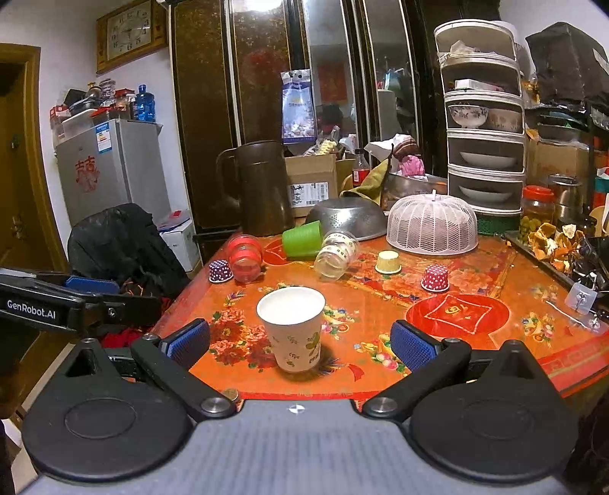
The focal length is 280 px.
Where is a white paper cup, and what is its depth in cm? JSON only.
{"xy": [290, 313], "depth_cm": 28.2}
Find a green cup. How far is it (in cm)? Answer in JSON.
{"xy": [301, 241], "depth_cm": 57.2}
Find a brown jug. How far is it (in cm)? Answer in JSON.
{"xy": [265, 206], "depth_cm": 75.9}
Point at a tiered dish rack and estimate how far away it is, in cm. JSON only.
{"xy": [480, 172], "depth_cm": 57.5}
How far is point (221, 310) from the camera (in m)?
0.443
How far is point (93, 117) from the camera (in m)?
1.111
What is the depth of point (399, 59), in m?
1.096
